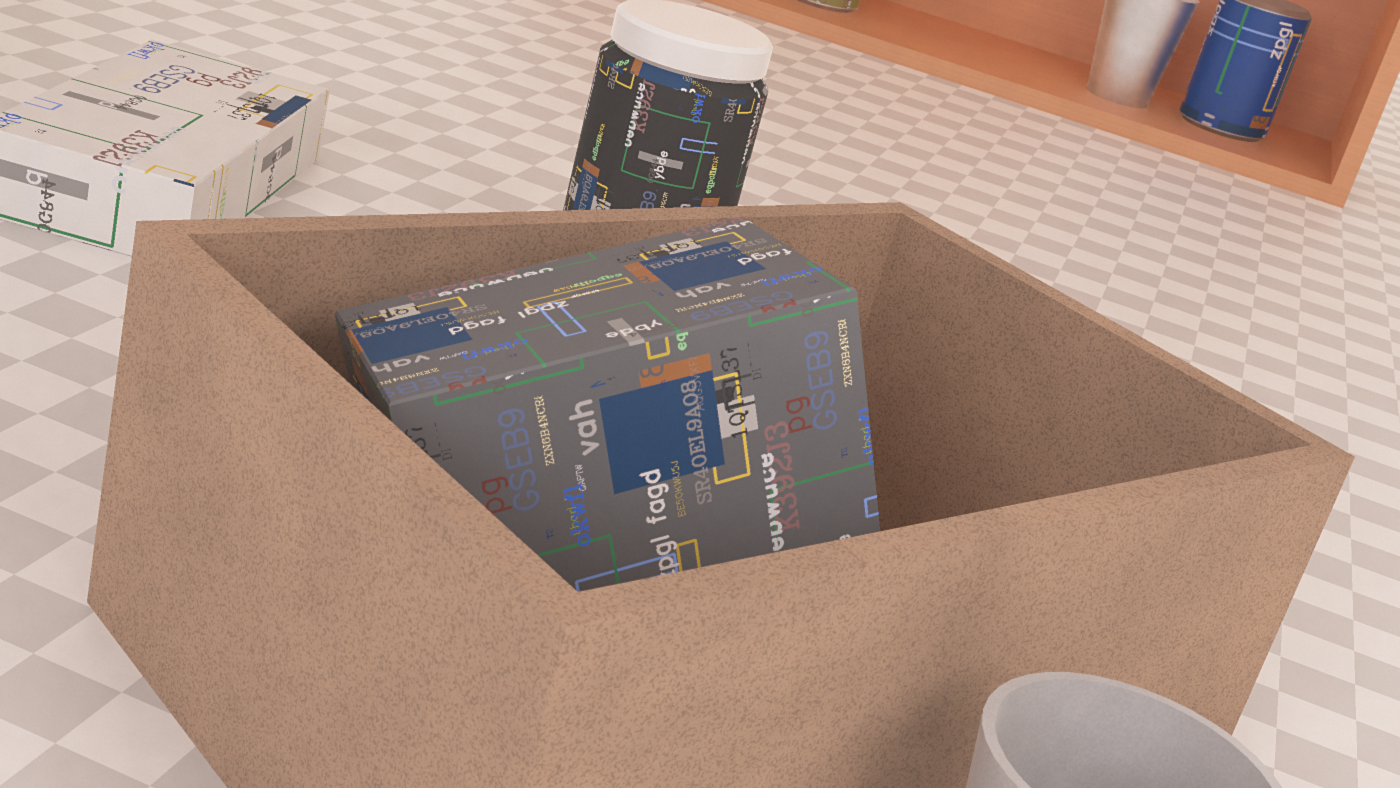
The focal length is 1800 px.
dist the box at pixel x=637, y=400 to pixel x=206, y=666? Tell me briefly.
Close to 134 mm.
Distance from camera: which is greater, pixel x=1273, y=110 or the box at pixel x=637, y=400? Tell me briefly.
Pixel x=1273, y=110, it's more distant.
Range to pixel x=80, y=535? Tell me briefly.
It's roughly 555 mm from the lens.
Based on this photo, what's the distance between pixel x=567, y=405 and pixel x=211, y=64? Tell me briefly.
Just about 520 mm.
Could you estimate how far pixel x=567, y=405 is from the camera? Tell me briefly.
About 445 mm.
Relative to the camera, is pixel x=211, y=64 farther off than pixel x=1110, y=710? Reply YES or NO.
YES.
